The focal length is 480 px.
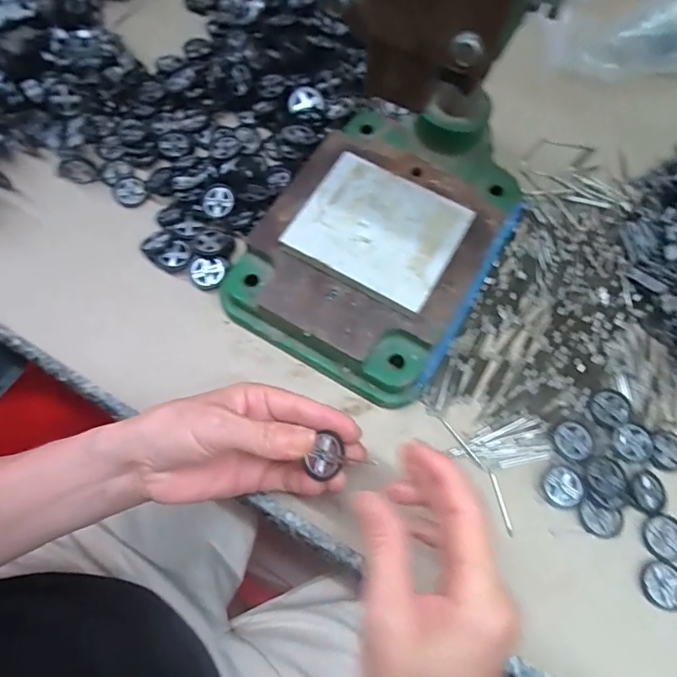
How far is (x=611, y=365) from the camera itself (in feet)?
1.153

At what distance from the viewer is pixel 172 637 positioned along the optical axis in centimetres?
40.0

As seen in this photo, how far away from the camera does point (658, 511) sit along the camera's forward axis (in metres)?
0.313

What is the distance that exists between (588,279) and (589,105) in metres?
0.186

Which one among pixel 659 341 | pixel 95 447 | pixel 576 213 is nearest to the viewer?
pixel 95 447

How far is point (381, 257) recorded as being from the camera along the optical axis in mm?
325

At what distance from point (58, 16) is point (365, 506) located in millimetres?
481

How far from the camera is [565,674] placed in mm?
282

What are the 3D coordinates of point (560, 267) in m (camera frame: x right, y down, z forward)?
(0.177, -0.057, 0.381)

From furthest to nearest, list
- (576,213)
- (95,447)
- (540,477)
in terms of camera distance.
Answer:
(576,213)
(540,477)
(95,447)

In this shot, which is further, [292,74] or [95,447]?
[292,74]

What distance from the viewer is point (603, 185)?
421mm

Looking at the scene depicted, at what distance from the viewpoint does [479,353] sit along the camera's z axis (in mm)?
355

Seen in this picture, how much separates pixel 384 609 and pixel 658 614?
0.202 meters

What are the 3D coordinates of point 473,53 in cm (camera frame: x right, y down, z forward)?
(5.1, -10.7, 17.9)

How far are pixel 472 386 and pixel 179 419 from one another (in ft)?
0.664

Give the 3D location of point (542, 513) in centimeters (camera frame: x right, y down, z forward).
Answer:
(13.5, 11.6, 31.5)

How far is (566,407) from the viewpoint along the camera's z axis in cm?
34.0

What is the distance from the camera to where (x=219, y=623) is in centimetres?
45.6

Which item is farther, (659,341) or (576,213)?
(576,213)

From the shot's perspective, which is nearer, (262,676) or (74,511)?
(74,511)

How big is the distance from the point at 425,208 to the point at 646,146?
293mm

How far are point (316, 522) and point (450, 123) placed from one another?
30.2 centimetres
